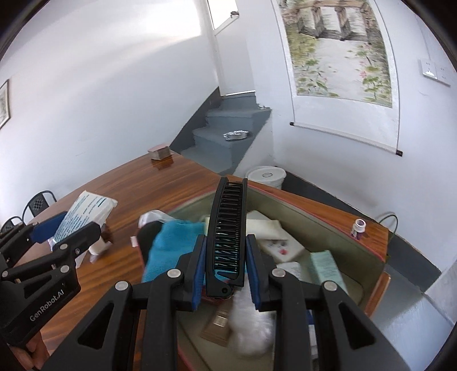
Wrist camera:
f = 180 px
If a robot mixed up left and right and fetched what it thought was the right one of the black folding comb and the small bottle @ (x=358, y=227) in this image, which would it bring, the black folding comb or the small bottle @ (x=358, y=227)?
Answer: The black folding comb.
Suppose the picture is rotated 270 degrees clockwise. Is the small bottle @ (x=358, y=227) then in the top or bottom half?
Answer: Top.
